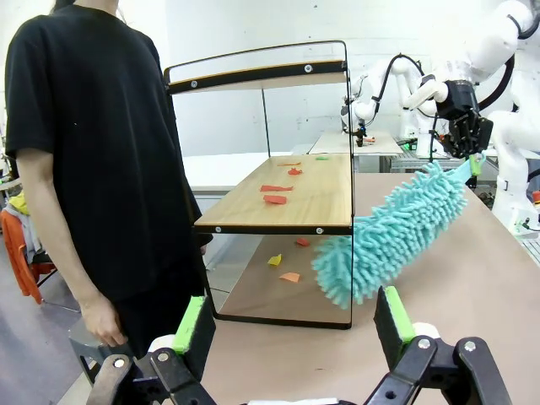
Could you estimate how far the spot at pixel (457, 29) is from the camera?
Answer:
2.59 m or so.
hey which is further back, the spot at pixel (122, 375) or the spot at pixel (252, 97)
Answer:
I think the spot at pixel (252, 97).
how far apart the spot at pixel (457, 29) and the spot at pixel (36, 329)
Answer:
4.86 m or so.
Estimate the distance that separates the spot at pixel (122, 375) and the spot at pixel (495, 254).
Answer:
About 0.65 m.
